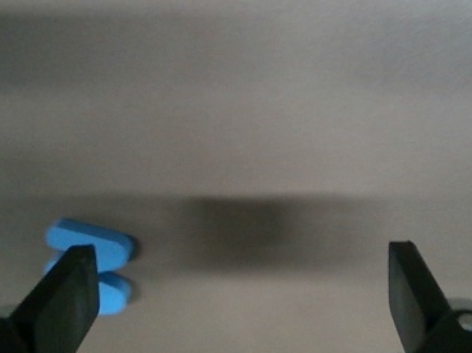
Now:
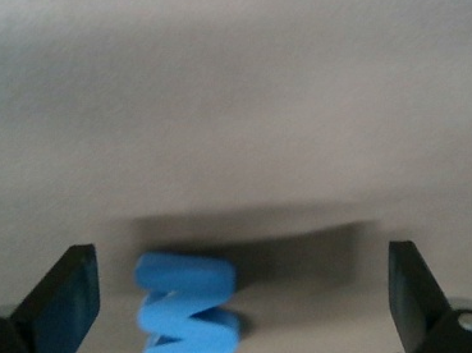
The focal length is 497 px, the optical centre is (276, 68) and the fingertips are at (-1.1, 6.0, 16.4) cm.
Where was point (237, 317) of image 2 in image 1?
[128, 283]
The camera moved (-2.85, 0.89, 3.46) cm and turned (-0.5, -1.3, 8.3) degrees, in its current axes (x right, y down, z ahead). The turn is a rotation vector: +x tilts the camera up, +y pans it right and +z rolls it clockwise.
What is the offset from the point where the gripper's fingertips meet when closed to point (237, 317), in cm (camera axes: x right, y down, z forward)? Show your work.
Same point in image 1: (128, 283)
Lens distortion: small
Corrected for the turn = (128, 283) rotated by (0.5, 1.3, -8.3) degrees = (173, 295)
Parallax in x = 173 - 237 = -64 px
Pixels from centre = 173 - 276 = -103 px
Depth = (focal length * move right - pixels from centre * move ahead) / parallax = (497 * (-2.85) - (-103) * 3.46) / (-64) = (-1416.45 - (-356.38)) / (-64) = -1060.07 / (-64) = 16.6 cm
Right of the camera = (x - centre x) * depth / focal length = (237 - 276) * 16.6 / 497 = -1.3 cm
Down from the camera = (y - centre y) * depth / focal length = (317 - 68) * 16.6 / 497 = 8.3 cm
Offset = (right, down, depth) - fingertips = (-1.3, 8.3, 16.6) - (-1.1, 6.0, 16.4) = (-0.2, 2.3, 0.2) cm
Would closing now pinch that exact spot? no
